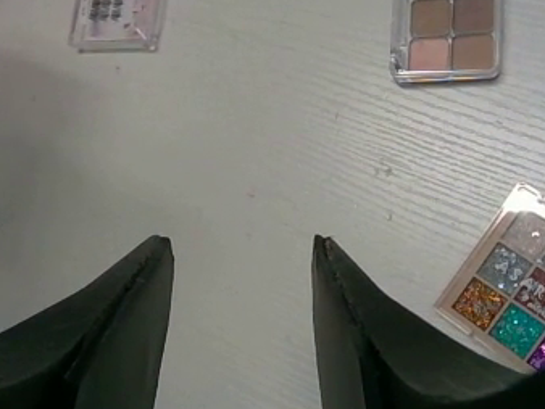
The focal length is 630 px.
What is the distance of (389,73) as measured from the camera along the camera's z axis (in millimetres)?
324

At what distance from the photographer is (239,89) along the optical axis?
0.358m

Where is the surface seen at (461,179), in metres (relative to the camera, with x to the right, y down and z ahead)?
(0.090, -0.012, 0.301)

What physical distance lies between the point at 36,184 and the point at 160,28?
5.14 inches

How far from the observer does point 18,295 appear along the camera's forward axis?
40.3cm

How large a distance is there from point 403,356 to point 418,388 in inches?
0.66

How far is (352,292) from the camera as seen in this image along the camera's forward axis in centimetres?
10.8

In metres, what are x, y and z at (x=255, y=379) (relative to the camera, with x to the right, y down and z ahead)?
(-0.009, 0.090, 0.329)

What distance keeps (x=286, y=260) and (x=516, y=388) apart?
293mm

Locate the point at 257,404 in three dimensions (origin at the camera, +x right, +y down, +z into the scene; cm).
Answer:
(-0.8, 10.3, 32.7)

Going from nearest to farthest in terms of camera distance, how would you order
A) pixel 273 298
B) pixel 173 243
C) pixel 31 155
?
pixel 273 298
pixel 173 243
pixel 31 155

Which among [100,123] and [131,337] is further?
[100,123]

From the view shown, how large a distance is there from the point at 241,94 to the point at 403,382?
0.301 meters

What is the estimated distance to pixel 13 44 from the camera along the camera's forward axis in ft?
1.444

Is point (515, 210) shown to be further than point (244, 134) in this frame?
No

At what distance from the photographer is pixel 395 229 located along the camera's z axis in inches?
12.22

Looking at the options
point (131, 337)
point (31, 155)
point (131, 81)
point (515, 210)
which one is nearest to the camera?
point (131, 337)

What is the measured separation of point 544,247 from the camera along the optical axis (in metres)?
0.281

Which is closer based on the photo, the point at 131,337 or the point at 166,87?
the point at 131,337

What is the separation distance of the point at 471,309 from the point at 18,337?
23.9 cm

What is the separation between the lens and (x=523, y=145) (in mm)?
291

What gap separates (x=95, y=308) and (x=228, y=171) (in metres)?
0.257

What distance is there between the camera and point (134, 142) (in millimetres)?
383
